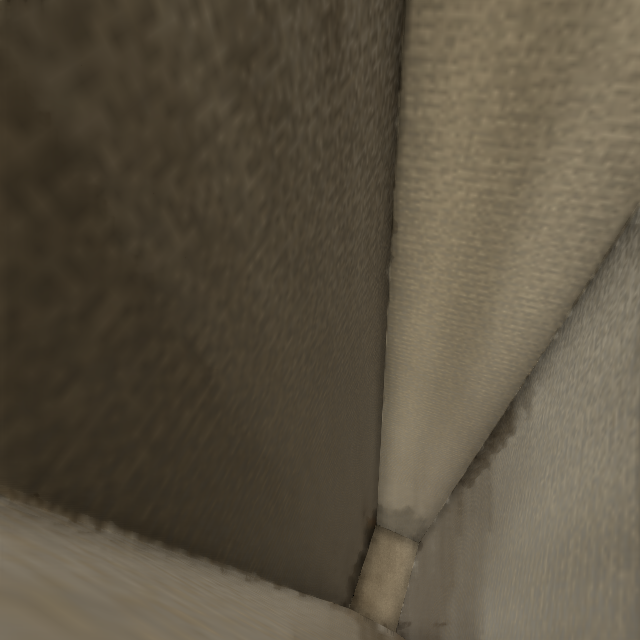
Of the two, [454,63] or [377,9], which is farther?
[454,63]

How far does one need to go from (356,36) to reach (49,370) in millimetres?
170

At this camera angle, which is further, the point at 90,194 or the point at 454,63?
the point at 454,63

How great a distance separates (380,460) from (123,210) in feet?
2.710

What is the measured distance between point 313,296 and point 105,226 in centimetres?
13.1

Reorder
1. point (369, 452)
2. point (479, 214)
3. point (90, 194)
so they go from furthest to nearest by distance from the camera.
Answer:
point (369, 452), point (479, 214), point (90, 194)

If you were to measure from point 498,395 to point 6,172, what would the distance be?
488 mm

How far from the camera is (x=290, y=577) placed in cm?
34.0

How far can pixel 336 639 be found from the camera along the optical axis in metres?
0.130

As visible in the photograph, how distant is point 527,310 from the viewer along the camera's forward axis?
34.6cm

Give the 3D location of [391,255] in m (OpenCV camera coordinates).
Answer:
(0.063, -0.057, 0.360)

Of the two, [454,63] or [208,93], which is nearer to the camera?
[208,93]

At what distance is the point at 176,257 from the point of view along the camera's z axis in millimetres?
105

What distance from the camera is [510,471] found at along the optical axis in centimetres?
37.3

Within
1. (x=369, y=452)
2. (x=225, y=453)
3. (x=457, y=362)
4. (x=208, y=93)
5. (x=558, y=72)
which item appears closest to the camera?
(x=208, y=93)

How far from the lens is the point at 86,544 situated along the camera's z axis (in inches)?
2.82

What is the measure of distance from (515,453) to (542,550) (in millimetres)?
146

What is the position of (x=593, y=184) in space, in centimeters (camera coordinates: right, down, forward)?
(16.3, -8.1, 24.5)

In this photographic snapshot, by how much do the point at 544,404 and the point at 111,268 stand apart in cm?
33.4

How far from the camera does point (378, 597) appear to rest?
1.292 m

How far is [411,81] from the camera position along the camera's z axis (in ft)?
0.789

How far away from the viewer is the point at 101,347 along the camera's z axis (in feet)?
0.295

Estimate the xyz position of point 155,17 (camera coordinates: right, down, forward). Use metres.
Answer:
(-0.032, -0.059, 0.080)
